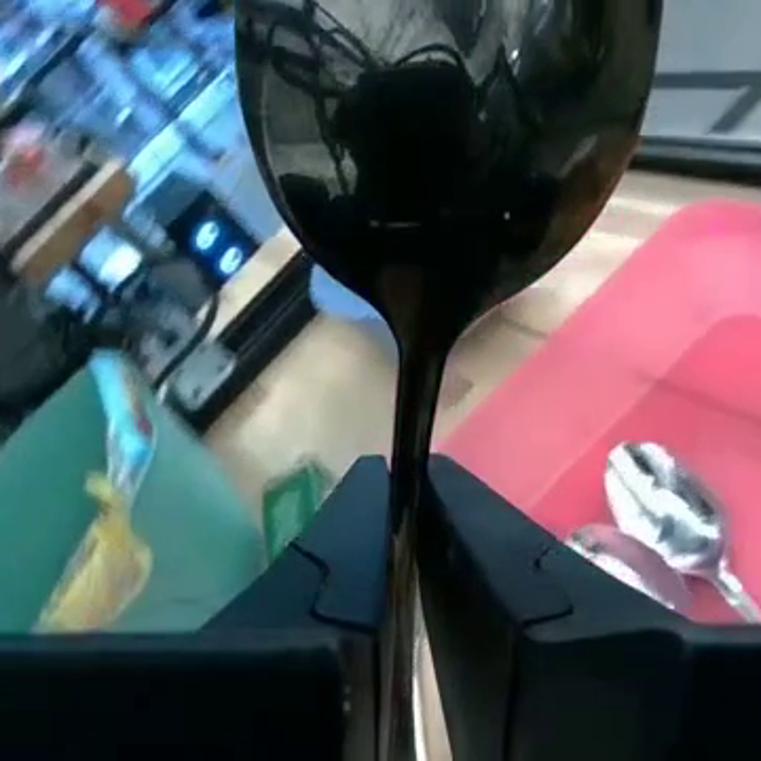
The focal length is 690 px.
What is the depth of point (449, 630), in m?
0.087
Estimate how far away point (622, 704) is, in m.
0.045
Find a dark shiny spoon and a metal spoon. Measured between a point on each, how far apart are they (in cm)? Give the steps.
Dark shiny spoon: at (444, 113), depth: about 8.1 cm
Metal spoon: at (664, 508), depth: about 29.0 cm
Offset in the image plane: about 15.0 cm
Depth offset = 29.0 - 8.1 = 20.9 cm
Total distance = sqrt(offset in the image plane^2 + depth offset^2) = sqrt(15.0^2 + 20.9^2) = 25.7 cm
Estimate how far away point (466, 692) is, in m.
0.080
